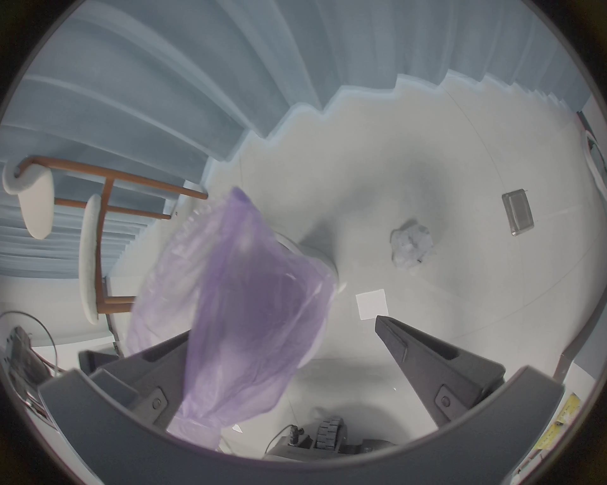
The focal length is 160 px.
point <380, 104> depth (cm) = 38.8
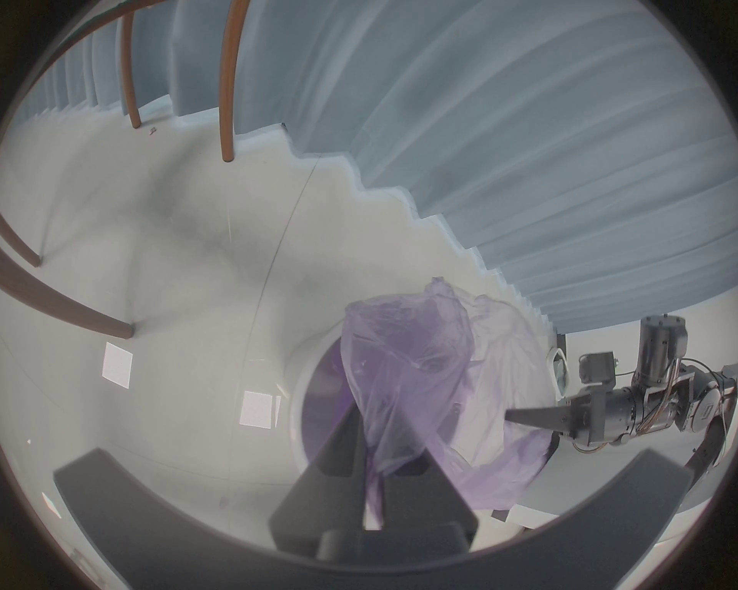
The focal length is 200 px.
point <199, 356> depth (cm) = 27.9
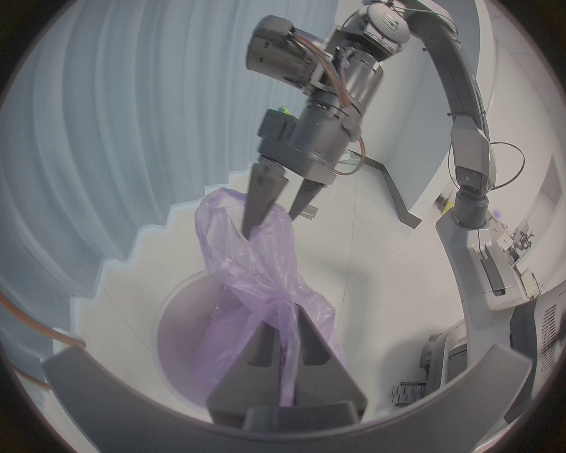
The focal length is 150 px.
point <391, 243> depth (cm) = 74.7
